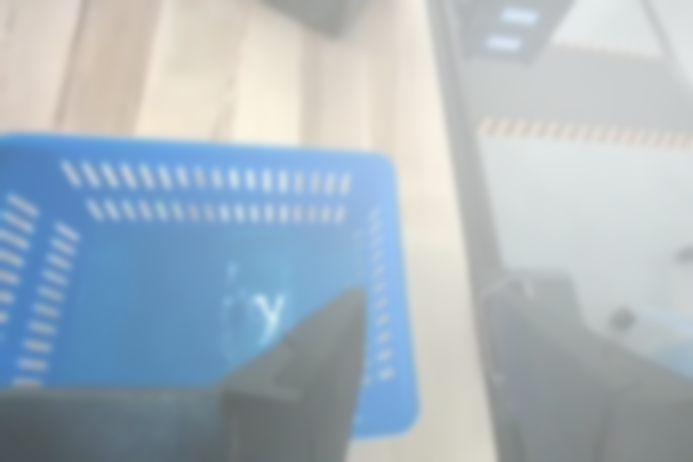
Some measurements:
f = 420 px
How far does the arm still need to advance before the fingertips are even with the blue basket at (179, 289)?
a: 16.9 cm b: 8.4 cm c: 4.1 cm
b
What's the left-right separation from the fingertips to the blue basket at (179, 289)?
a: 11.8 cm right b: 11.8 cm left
b
